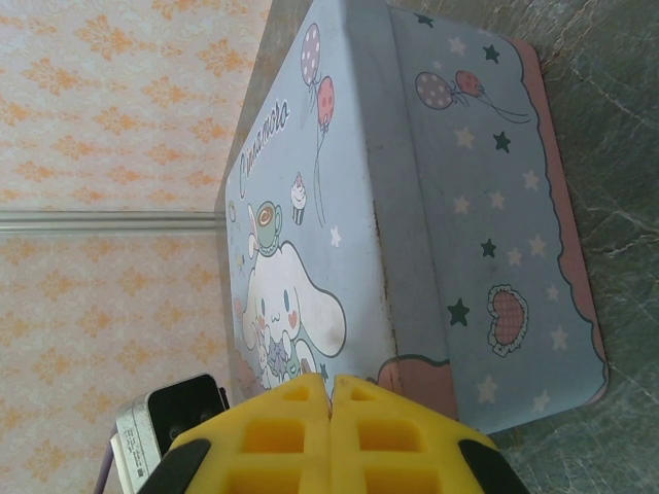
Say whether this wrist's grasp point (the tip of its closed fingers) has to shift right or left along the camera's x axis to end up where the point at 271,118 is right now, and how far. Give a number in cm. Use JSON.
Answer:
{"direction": "left", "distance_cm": 2.4}

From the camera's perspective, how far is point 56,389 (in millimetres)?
659

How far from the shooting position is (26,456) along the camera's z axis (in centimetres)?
61.4

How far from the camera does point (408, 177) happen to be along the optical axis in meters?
0.101

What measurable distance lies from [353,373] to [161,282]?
76.6cm

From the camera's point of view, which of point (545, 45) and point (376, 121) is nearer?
point (376, 121)

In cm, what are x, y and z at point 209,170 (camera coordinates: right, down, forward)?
(-21.7, -12.8, 70.3)

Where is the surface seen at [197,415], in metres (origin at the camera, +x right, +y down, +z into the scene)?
(-0.062, 0.078, 0.183)

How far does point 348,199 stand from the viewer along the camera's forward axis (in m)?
0.103

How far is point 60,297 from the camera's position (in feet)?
2.337

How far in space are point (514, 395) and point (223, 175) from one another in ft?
2.165

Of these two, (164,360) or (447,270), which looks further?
(164,360)

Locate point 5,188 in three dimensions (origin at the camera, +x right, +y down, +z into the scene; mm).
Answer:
(-535, -89, 650)

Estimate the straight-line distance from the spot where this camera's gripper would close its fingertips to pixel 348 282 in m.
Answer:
0.028

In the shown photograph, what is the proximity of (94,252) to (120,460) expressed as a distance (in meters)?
0.702

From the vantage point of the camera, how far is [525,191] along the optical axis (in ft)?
0.390

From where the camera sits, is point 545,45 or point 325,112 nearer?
point 325,112

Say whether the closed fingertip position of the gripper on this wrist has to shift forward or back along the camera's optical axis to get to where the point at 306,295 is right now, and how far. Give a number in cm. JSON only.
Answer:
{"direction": "forward", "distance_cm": 3.6}

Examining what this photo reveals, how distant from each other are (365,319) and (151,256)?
31.23 inches

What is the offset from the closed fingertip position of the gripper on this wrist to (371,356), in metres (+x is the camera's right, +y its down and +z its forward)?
(0.009, -0.008, 0.003)

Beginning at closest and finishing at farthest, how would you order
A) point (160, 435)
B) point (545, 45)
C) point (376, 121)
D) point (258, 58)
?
point (376, 121)
point (545, 45)
point (160, 435)
point (258, 58)

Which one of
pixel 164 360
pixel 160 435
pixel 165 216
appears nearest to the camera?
pixel 160 435

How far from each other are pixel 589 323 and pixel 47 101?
2.024 feet

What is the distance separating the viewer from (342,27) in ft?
0.336

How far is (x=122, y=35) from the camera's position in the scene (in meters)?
0.435

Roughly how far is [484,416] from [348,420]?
0.150 feet

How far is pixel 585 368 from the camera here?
11.4 centimetres
